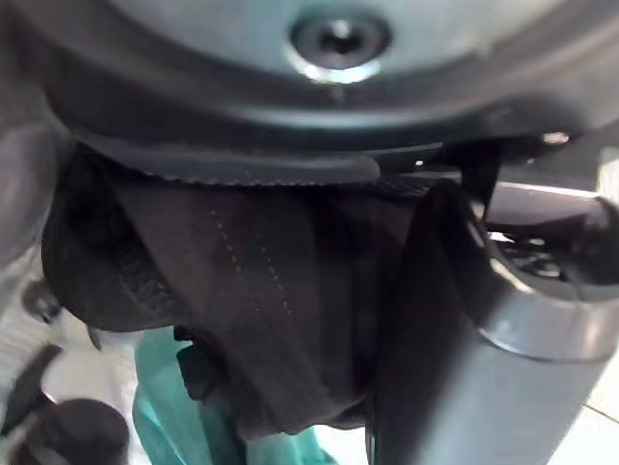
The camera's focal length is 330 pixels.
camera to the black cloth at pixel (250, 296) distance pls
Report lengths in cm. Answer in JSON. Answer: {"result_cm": 7.4}
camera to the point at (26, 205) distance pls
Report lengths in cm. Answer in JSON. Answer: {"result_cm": 8.6}
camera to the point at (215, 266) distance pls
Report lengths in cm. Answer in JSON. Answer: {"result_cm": 7.3}
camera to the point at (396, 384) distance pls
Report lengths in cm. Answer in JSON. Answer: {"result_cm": 6.4}
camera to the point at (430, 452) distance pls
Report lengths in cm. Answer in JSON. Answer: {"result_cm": 5.8}
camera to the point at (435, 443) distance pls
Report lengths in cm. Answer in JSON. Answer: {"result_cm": 5.6}
